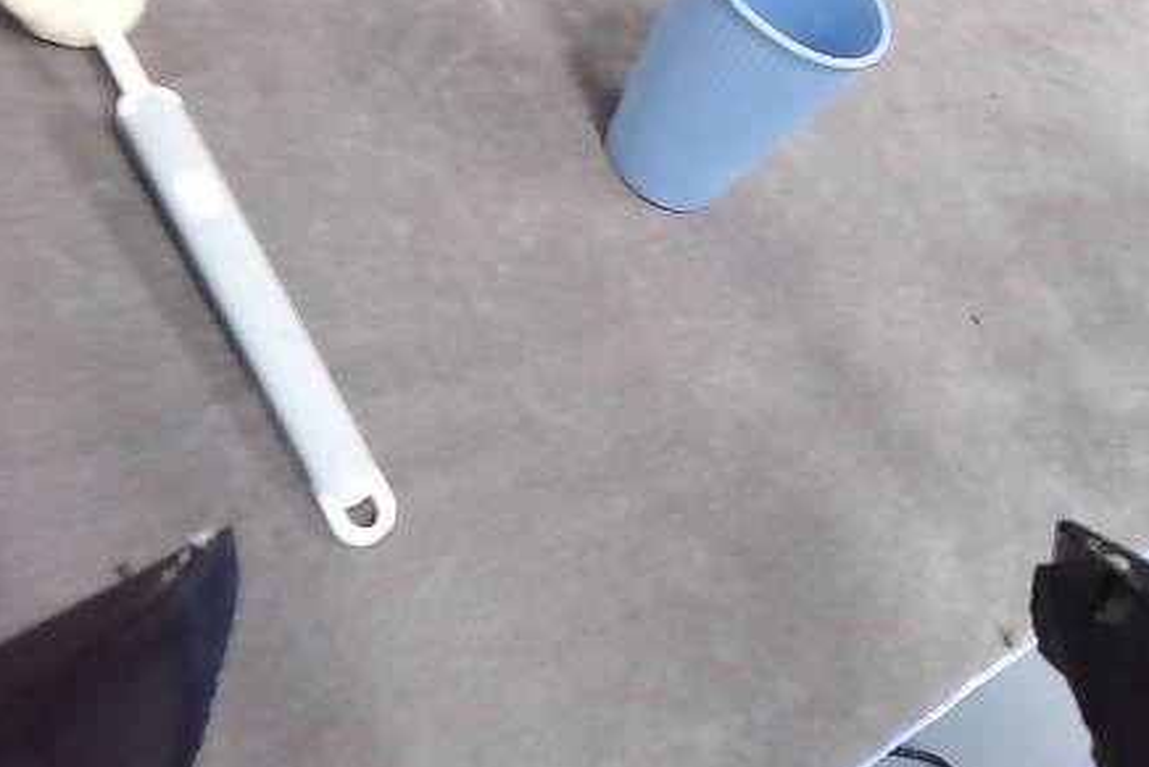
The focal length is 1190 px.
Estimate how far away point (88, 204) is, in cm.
37.6
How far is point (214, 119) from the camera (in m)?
0.418
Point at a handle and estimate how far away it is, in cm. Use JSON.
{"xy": [351, 494], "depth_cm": 35.4}
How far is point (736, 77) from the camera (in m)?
0.441
